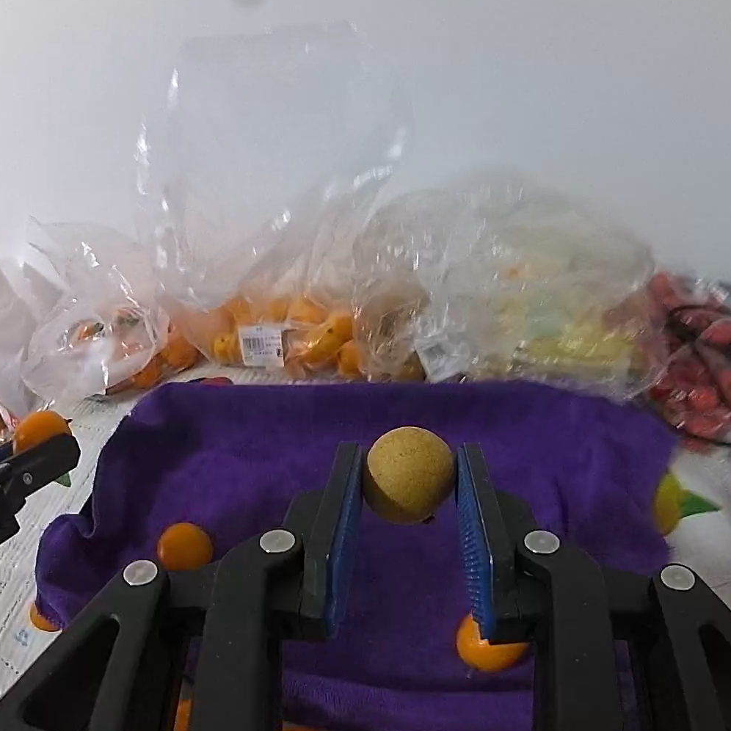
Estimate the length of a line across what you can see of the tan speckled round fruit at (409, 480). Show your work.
Physical size ≈ 2.6 cm
Edges: (409, 426), (409, 523)
Size in pixels = 523 − 426 = 97 px
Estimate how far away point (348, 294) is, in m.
0.371
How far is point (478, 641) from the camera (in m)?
0.163
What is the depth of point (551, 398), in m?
0.283
